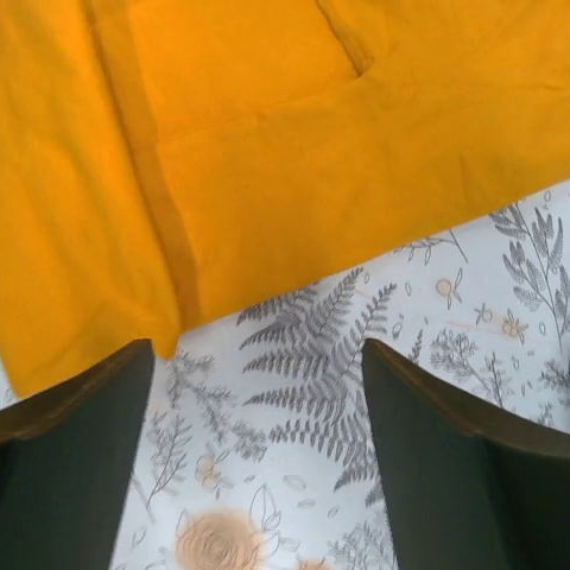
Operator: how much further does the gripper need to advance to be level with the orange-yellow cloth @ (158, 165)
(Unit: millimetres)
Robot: 125
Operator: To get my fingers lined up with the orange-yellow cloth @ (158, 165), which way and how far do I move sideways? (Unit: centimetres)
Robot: 5.3 left
